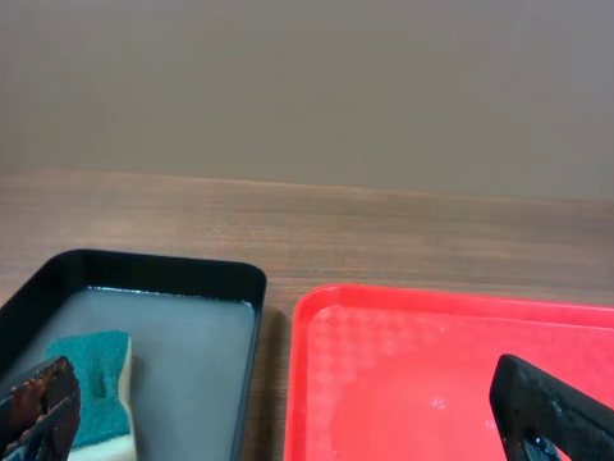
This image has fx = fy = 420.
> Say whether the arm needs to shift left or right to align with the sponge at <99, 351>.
left
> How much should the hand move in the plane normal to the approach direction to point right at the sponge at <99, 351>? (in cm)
left by 12.4 centimetres, then down by 11.9 centimetres
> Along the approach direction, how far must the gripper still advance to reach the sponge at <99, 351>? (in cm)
approx. 14.0 centimetres
